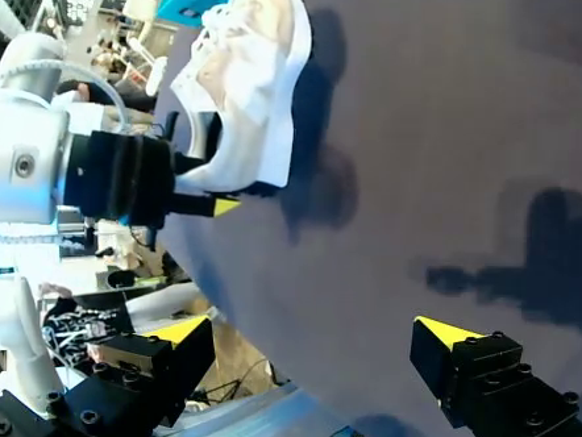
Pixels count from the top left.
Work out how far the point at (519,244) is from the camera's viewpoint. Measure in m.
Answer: 0.177 m.
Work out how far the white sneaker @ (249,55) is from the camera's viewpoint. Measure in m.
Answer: 0.230 m.
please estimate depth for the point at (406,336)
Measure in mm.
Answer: 256 mm.
